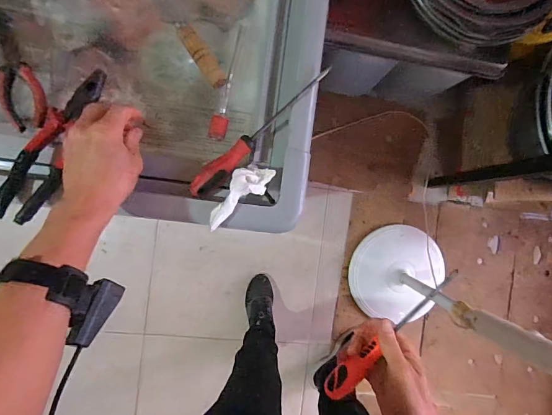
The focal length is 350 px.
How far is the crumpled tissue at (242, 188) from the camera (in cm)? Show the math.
Endpoints: (251, 165), (212, 231)
True size ~ 10.3 cm
Size in the image = sqrt((251 - 212)**2 + (231 - 165)**2) = 77 px
Distance = focal length * true size / size in the image = 350 * 10.3 / 77 = 46.8 cm
